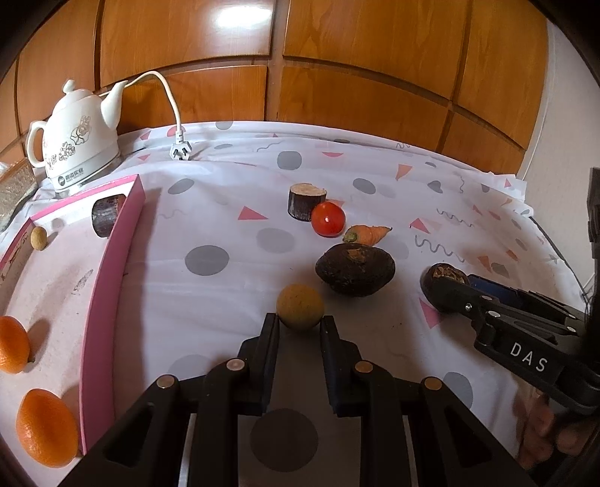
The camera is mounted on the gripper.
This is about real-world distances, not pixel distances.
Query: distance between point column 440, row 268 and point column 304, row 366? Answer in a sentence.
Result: The estimated distance from point column 304, row 366 to point column 440, row 268 is 121 mm.
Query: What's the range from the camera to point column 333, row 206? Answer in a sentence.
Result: The photo places point column 333, row 206 at a depth of 182 mm.
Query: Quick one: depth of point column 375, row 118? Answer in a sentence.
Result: Relative to the camera, point column 375, row 118 sits at a depth of 372 mm.
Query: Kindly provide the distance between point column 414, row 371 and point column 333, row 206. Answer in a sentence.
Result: Between point column 414, row 371 and point column 333, row 206, the distance is 135 mm.
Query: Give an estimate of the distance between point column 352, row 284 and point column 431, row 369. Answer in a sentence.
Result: The straight-line distance between point column 352, row 284 and point column 431, row 369 is 73 mm.
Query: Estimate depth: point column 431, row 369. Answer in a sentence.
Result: Point column 431, row 369 lies at roughly 110 mm from the camera.
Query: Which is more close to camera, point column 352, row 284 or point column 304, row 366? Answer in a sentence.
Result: Between point column 304, row 366 and point column 352, row 284, the nearer to the camera turns out to be point column 304, row 366.
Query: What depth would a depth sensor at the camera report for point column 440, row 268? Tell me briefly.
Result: Point column 440, row 268 sits 148 mm from the camera.
